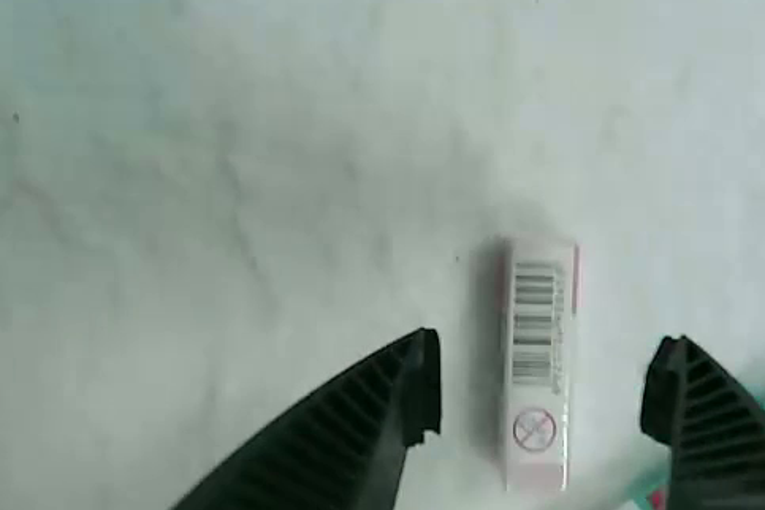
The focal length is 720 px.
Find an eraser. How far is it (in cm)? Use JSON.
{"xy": [540, 276], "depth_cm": 17.9}
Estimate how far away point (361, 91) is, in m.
0.178
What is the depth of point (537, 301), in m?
0.178
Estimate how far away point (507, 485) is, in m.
0.181
